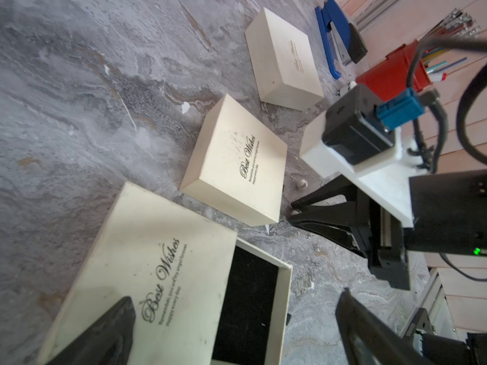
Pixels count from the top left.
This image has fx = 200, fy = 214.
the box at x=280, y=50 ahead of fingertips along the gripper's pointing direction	212 mm
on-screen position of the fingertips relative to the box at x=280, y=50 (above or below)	below
